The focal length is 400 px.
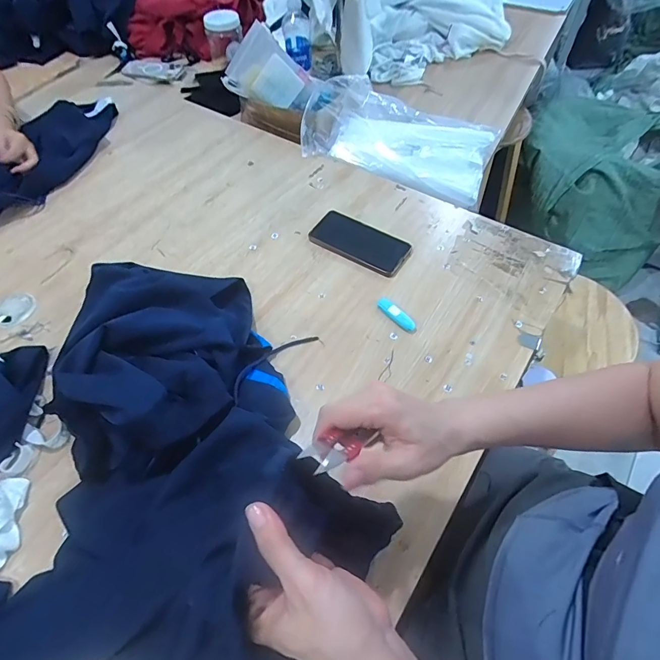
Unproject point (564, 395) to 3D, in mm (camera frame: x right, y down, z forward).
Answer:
(197, 55, 337)

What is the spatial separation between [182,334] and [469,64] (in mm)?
1028

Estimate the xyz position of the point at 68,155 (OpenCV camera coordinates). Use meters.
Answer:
(-0.523, -0.349, 0.803)

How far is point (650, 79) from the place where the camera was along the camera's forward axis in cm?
145.0

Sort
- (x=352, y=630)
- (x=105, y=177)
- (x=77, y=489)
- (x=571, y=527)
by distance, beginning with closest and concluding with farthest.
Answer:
(x=352, y=630) → (x=571, y=527) → (x=77, y=489) → (x=105, y=177)

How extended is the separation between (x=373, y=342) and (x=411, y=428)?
29.9 cm

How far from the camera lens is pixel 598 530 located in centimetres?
34.1

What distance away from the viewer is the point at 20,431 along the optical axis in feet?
1.671

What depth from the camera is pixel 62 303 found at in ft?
2.089

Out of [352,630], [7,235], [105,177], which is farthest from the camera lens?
[105,177]

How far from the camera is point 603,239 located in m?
1.367

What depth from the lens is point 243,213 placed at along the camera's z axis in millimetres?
729

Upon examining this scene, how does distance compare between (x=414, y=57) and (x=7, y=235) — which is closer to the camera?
(x=7, y=235)

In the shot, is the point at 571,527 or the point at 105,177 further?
the point at 105,177

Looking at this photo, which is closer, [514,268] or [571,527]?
[571,527]

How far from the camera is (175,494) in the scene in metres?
0.431

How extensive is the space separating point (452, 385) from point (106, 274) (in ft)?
1.665

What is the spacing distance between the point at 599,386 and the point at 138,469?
469 mm

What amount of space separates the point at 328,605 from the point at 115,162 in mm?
877

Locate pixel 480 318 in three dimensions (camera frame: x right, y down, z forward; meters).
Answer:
(0.221, -0.017, 0.592)

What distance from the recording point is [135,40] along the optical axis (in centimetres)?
110.8

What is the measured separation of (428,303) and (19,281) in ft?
2.167

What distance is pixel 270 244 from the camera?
2.275 ft
